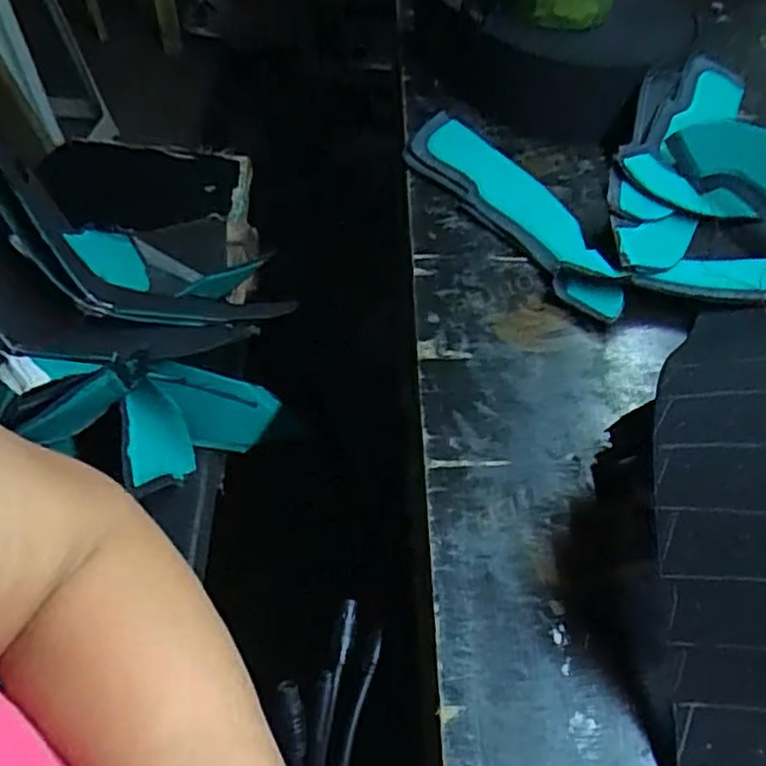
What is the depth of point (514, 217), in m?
0.527
